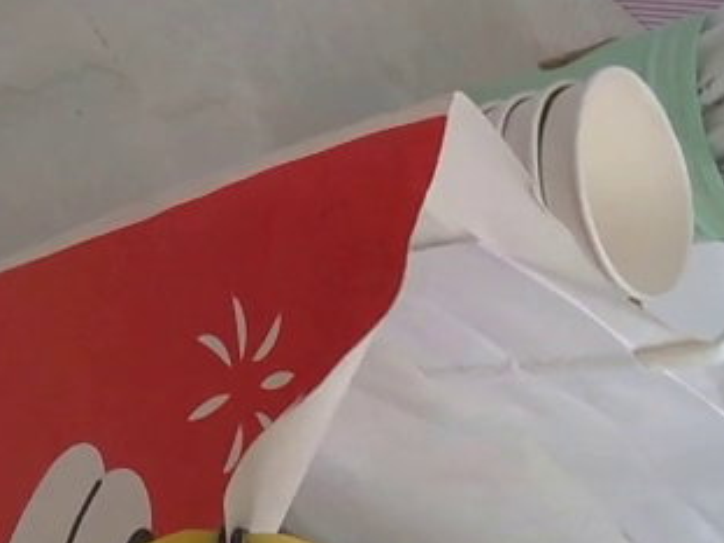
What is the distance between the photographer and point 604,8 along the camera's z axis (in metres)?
0.71

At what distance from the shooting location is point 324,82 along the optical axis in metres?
0.47

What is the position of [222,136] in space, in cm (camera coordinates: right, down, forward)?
(-6.4, -6.2, 41.3)

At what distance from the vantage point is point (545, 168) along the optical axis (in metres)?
0.34

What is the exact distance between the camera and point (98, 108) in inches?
14.35

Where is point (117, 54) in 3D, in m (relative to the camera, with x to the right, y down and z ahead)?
(-0.103, -0.092, 0.375)

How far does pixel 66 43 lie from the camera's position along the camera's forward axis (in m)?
0.36

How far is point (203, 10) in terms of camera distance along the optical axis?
0.41m

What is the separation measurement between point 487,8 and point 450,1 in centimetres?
4.1

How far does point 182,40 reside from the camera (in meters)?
0.40

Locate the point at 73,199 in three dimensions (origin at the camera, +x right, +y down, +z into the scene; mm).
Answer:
(-114, -29, 351)

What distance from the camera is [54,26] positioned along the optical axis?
13.91 inches

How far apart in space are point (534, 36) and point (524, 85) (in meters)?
0.17

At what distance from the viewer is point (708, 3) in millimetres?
733
